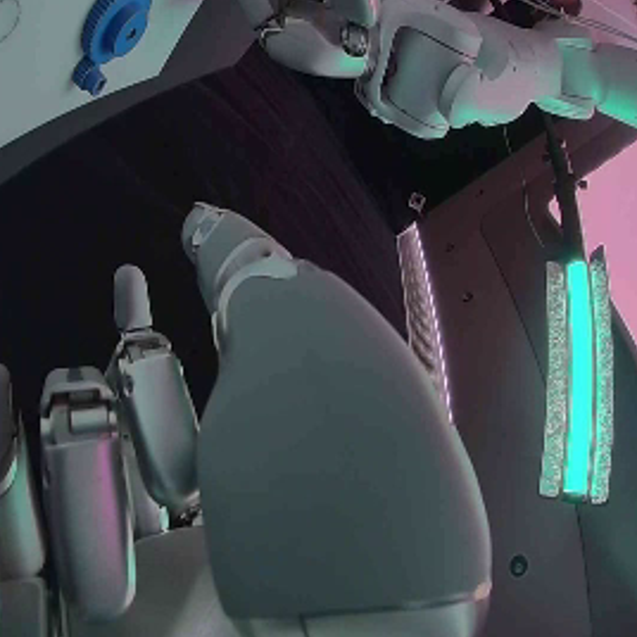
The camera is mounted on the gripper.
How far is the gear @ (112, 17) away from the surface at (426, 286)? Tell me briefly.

The distance is about 2.74 metres.

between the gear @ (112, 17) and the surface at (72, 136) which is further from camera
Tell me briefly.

The surface at (72, 136), by depth.

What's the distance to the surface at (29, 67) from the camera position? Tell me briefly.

It's roughly 0.12 metres from the lens.

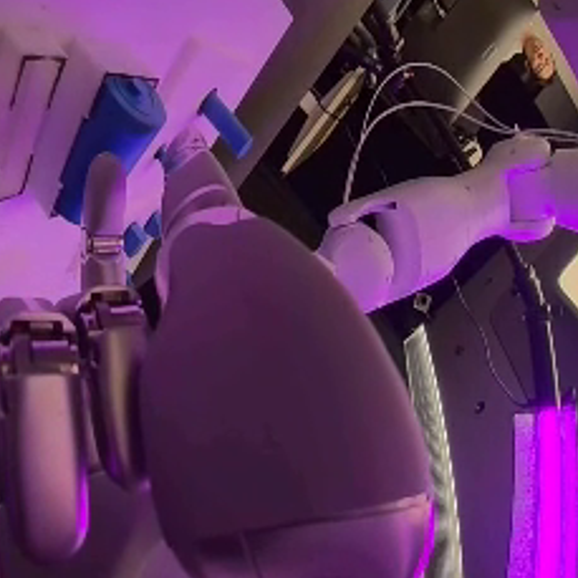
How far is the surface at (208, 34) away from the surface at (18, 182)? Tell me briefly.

The distance is about 0.14 metres.

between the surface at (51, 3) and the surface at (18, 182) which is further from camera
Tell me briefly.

The surface at (18, 182), by depth.

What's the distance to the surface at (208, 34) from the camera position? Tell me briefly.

It's roughly 0.18 metres from the lens.

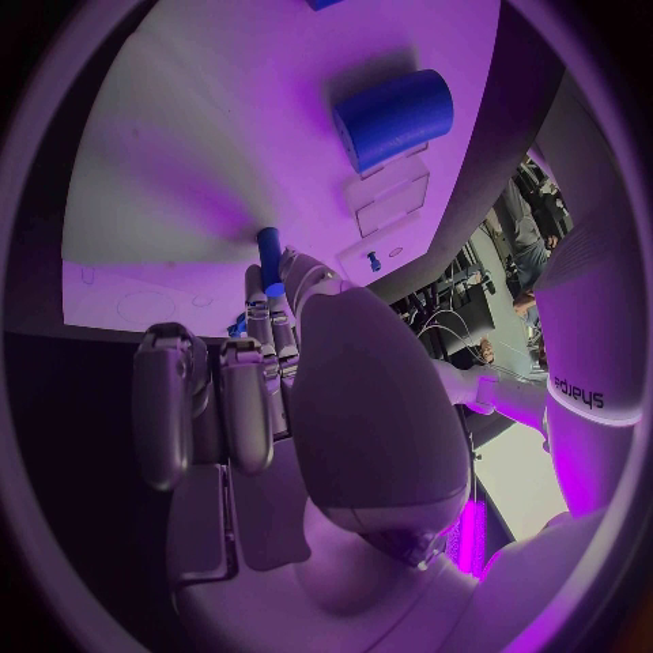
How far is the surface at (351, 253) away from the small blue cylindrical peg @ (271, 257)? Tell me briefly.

The distance is about 0.12 metres.

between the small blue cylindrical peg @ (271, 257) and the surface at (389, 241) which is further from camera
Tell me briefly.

The surface at (389, 241), by depth.

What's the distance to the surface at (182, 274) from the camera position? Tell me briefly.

It's roughly 0.13 metres from the lens.

